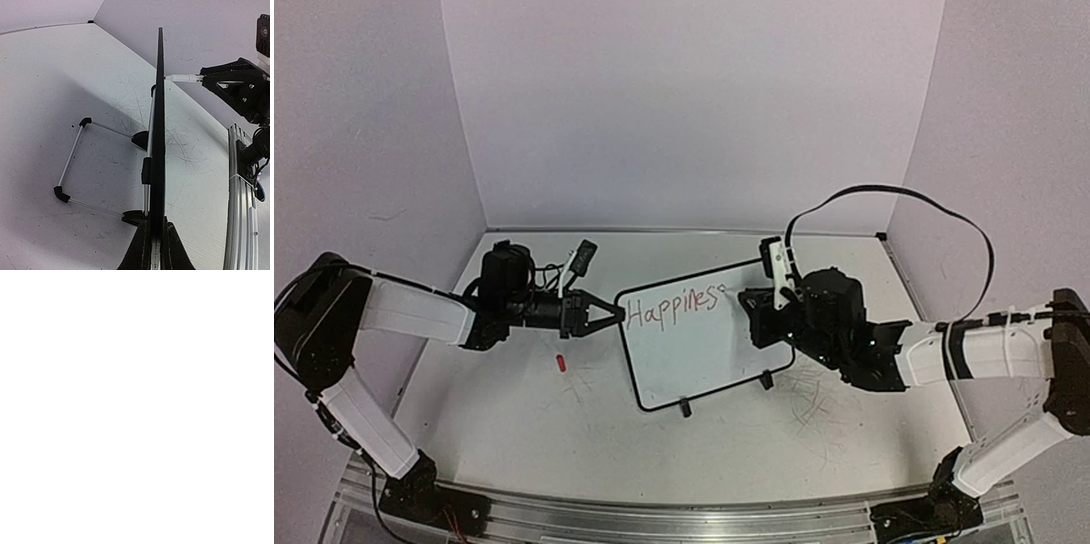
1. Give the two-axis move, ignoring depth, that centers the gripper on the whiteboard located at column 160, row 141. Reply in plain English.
The offset is 0.1 centimeters right and 4.5 centimeters up.
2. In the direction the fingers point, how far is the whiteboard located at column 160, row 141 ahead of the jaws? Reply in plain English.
Approximately 1.5 centimeters.
